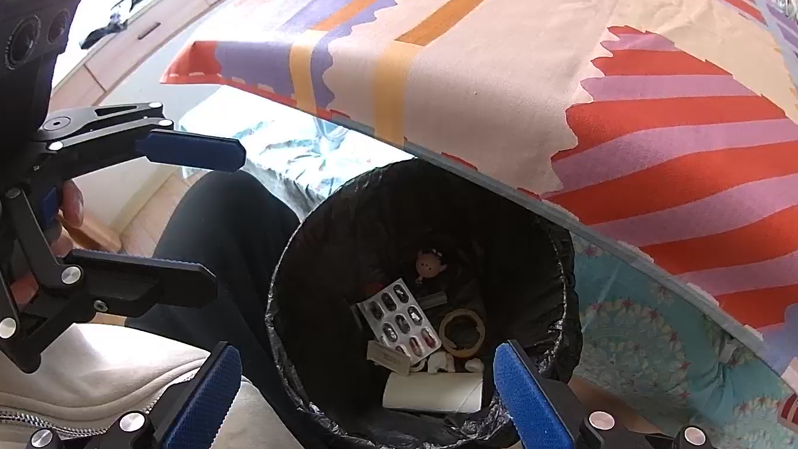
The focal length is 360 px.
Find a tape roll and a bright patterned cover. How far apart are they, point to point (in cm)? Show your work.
Tape roll: pixel (451, 347), depth ~ 36.0 cm
Bright patterned cover: pixel (585, 72), depth ~ 16.3 cm
Offset in the image plane ~ 20.4 cm
Depth offset = 36.0 - 16.3 = 19.7 cm
Distance = sqrt(offset in the image plane**2 + depth offset**2) = sqrt(20.4**2 + 19.7**2) = 28.4 cm
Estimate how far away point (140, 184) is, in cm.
133.1
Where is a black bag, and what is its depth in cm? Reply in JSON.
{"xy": [507, 259], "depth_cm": 30.9}
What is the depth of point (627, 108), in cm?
14.5
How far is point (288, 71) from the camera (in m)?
0.270
